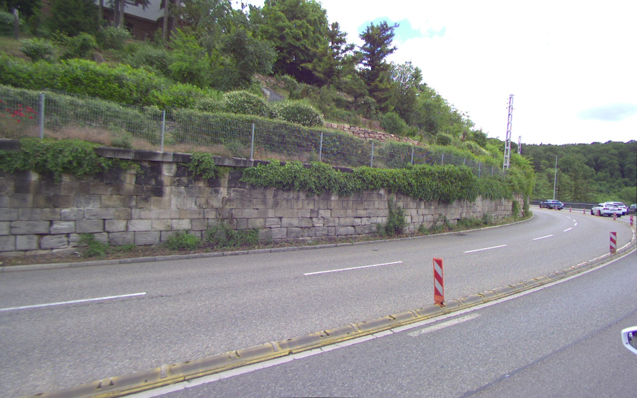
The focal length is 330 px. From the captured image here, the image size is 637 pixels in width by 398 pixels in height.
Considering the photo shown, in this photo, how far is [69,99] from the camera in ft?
27.4

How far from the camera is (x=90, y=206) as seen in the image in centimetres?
801

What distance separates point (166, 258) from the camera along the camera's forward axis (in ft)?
27.6

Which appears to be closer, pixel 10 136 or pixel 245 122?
pixel 10 136

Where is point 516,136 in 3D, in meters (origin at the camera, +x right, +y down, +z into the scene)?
(25.43, -8.17, 42.51)

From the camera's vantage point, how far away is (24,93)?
783cm

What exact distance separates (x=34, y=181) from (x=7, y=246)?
1.49m

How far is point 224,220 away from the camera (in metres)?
9.68

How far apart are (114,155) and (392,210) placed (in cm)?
1004

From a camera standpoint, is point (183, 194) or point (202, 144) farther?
point (202, 144)

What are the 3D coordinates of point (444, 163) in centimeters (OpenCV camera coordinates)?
(595, -176, 1571)

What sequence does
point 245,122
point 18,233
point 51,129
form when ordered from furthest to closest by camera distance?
point 245,122 → point 51,129 → point 18,233

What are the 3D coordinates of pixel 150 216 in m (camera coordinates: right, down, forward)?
(-4.55, 0.39, 8.69)

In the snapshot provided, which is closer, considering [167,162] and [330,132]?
[167,162]

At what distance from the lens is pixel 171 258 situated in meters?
8.47

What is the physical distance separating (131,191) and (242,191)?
2929 millimetres

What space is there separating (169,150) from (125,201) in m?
1.67

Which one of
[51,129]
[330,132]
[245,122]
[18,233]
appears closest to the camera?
[18,233]

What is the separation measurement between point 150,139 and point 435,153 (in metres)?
12.9

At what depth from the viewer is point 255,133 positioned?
10.7m

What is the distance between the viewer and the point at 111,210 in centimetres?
826

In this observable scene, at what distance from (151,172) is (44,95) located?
290 cm

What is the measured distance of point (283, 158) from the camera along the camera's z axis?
10937 mm
